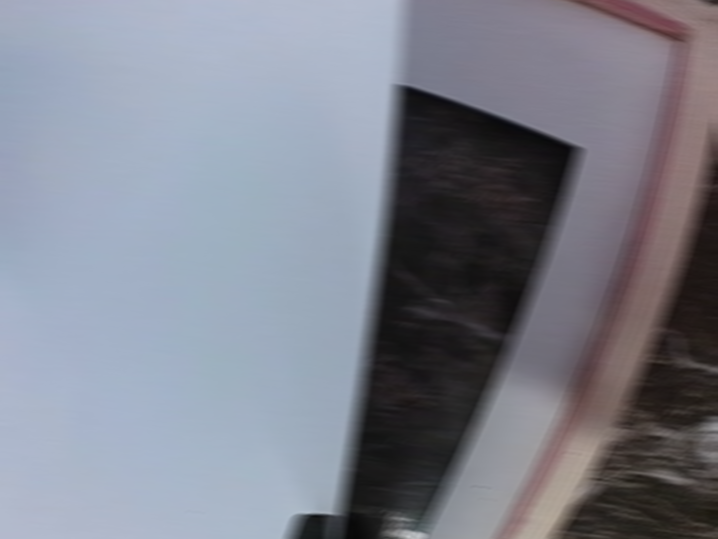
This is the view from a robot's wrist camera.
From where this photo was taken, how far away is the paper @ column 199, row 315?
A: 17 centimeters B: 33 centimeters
A: 17 centimeters

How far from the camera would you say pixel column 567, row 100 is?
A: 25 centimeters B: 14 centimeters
B: 14 centimeters

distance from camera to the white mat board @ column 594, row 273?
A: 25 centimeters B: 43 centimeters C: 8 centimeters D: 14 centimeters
D: 14 centimeters

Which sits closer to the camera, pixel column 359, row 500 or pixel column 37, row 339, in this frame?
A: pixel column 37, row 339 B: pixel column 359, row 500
B: pixel column 359, row 500

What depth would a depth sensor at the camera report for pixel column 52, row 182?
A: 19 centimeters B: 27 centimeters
A: 19 centimeters

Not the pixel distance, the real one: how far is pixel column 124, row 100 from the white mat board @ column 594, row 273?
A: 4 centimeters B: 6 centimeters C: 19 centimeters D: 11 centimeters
C: 19 centimeters

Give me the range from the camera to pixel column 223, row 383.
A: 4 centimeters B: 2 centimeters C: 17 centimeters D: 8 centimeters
C: 17 centimeters

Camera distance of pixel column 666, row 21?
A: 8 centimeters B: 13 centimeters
B: 13 centimeters

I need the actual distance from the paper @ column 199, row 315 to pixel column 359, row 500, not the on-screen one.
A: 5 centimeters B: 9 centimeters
B: 9 centimeters

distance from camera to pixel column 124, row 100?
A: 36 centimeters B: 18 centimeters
B: 18 centimeters

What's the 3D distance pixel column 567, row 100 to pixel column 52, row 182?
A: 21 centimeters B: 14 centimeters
A: 21 centimeters

